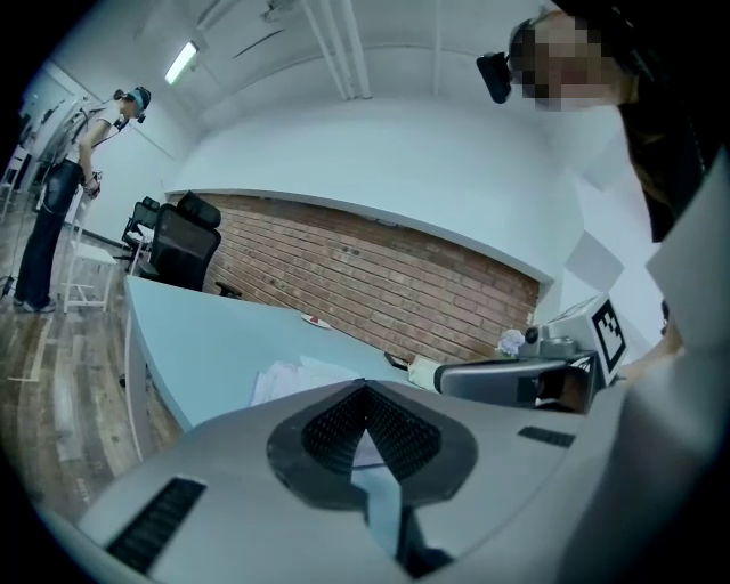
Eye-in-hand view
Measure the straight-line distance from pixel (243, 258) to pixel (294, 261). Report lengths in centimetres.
49.7 cm

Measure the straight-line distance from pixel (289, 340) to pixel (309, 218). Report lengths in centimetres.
91.2 cm

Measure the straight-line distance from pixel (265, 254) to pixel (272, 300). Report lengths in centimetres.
34.6 cm

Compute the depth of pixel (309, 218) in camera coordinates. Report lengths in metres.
1.082 m

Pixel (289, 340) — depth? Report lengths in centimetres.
45.2 cm

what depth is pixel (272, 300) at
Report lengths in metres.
1.026 m

